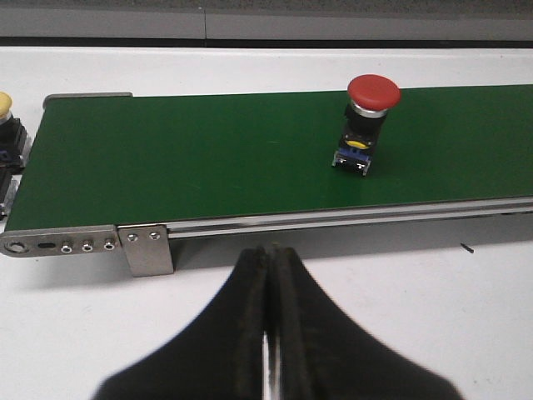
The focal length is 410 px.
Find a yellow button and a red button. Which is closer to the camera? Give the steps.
Yellow button: pixel (6, 102), depth ≈ 36.6 cm
Red button: pixel (372, 92), depth ≈ 29.2 cm
Compare the depths: 29.2 < 36.6
Closer: red button
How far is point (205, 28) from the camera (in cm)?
57.7
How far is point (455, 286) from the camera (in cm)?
36.1
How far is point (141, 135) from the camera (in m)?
0.358
